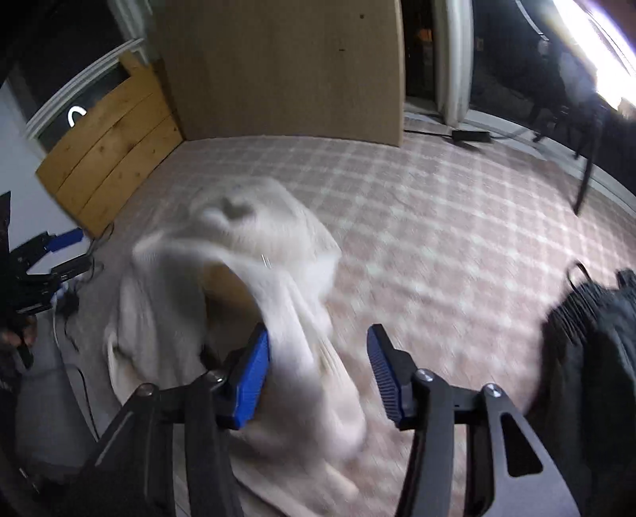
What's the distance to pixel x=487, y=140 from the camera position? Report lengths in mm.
292
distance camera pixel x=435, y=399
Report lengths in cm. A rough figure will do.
6
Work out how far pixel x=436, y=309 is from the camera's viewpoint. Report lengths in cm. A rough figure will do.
21
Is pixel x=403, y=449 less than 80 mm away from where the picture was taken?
No.
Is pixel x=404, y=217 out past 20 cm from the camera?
Yes.
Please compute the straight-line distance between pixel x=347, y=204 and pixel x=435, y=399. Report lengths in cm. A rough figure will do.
27
